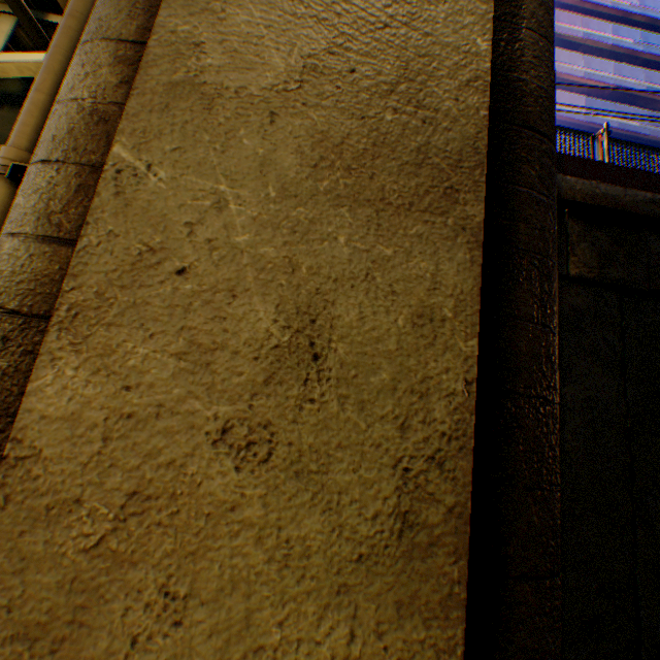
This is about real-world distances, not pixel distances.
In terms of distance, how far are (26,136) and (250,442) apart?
2.41 meters

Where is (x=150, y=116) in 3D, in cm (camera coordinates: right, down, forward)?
(-72, -86, 133)

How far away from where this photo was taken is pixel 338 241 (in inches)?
50.8

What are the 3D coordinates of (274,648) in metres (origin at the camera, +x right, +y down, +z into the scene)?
(-0.16, 0.95, 0.99)

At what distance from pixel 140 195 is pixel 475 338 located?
4.54 ft

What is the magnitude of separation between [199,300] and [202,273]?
0.34ft

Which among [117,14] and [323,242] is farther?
[117,14]

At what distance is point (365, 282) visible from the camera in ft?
4.15

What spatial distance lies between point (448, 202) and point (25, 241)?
1.96 metres

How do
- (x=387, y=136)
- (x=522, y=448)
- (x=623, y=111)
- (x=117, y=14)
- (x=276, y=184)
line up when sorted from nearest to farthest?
(x=276, y=184)
(x=387, y=136)
(x=522, y=448)
(x=117, y=14)
(x=623, y=111)

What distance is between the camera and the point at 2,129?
322 cm

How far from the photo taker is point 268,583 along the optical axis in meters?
1.02

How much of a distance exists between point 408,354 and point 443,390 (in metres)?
0.18

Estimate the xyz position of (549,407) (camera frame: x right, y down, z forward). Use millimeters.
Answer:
(1124, 399, 1692)

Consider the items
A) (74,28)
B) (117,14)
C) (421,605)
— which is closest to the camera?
(421,605)

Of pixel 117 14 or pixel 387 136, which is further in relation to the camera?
pixel 117 14

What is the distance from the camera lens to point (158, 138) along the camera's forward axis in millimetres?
1307

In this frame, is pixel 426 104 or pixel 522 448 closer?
pixel 426 104

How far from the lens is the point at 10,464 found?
40.1 inches

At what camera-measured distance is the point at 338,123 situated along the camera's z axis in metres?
1.41

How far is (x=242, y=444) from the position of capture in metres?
1.10

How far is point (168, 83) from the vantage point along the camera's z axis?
1.37 metres

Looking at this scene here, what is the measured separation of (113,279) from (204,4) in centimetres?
132
